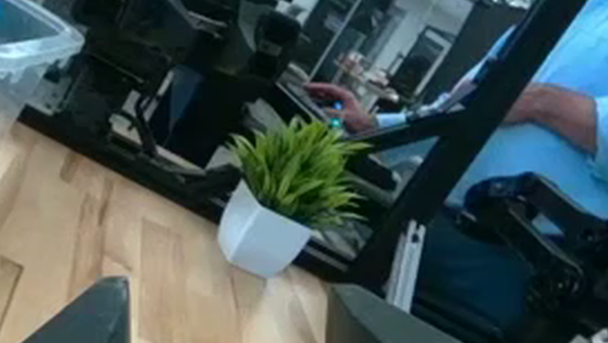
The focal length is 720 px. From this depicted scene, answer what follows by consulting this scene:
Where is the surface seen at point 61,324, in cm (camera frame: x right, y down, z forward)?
(-2.9, 1.8, 8.3)

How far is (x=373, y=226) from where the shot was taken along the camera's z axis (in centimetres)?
84.3

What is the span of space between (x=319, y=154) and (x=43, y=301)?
302 millimetres

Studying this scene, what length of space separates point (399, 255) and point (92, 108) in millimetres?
357

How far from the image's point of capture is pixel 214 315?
22.38 inches

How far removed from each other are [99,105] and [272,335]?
29.8 centimetres

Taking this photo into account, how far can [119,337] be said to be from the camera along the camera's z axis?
0.087m

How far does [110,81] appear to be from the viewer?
0.713 metres

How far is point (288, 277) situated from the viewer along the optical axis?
0.741m

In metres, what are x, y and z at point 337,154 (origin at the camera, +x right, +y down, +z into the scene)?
(0.026, -0.015, 0.659)

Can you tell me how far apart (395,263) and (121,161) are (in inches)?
12.19

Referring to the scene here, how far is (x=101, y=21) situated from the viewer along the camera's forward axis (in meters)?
0.555

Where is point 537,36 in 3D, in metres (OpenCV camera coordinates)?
(0.229, -0.135, 0.780)

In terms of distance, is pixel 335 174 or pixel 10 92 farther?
pixel 335 174

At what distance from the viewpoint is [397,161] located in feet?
2.769

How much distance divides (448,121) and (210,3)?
32.8 centimetres

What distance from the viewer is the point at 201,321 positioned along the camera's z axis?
0.541 m

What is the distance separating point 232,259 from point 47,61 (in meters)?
0.345

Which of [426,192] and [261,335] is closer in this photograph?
[261,335]

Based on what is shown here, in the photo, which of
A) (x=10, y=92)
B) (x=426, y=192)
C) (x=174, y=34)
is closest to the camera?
(x=10, y=92)

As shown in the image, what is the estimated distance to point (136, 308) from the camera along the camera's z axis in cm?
49.9

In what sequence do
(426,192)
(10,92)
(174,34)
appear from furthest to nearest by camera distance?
(426,192) → (174,34) → (10,92)
